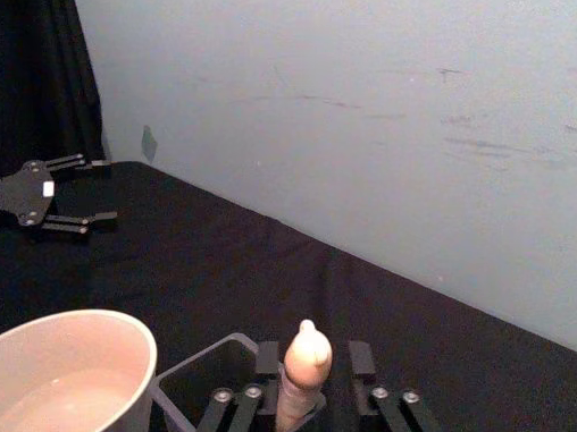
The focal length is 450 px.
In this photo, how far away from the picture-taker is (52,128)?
38.40 inches

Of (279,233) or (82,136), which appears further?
(82,136)

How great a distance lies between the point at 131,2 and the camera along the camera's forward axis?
0.749 m

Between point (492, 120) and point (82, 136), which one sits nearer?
point (492, 120)

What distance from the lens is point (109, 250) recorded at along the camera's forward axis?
22.66 inches

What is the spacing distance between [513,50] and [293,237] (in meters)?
0.331

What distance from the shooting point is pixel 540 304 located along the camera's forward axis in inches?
15.45

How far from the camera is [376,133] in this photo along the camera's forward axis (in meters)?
0.467

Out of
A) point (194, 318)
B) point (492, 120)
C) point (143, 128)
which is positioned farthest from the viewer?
point (143, 128)

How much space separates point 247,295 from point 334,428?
0.603 ft

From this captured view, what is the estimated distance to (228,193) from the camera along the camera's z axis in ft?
2.346

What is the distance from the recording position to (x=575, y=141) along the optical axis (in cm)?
33.2

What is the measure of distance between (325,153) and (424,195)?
0.136 metres

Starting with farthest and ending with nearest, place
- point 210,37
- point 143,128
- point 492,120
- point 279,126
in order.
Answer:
point 143,128, point 210,37, point 279,126, point 492,120

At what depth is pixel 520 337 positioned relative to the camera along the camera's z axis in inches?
15.37

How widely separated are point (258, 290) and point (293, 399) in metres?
0.306

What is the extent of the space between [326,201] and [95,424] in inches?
13.59

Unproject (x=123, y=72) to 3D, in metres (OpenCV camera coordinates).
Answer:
(-0.316, -0.276, 0.855)

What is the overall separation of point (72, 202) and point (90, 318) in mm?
473

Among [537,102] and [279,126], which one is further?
[279,126]

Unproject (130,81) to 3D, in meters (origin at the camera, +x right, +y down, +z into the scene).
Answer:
(-0.300, -0.257, 0.847)

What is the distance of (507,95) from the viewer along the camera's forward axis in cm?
35.8

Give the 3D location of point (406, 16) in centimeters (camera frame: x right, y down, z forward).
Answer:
(10.6, -18.0, 40.0)
